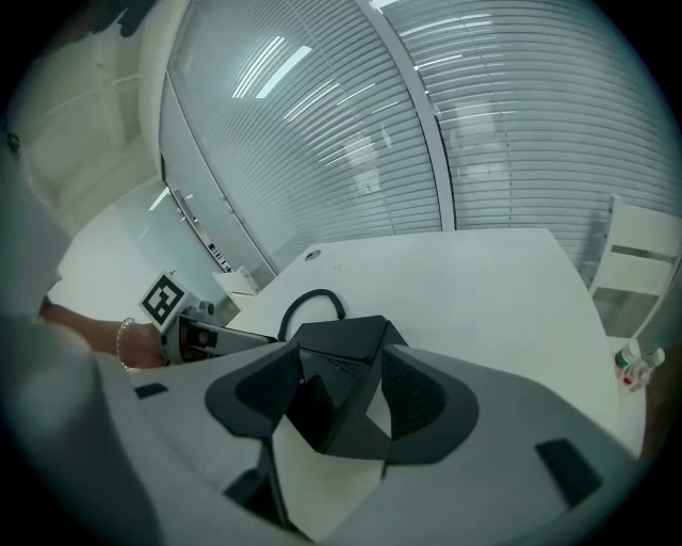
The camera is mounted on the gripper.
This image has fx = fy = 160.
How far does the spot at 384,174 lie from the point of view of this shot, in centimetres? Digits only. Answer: 41.0
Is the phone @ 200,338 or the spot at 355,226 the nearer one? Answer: phone @ 200,338
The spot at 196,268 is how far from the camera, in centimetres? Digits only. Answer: 224.5
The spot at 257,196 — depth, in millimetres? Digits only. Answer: 727
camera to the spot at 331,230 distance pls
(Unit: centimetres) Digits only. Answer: 64.4
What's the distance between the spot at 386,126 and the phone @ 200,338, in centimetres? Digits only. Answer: 55.2
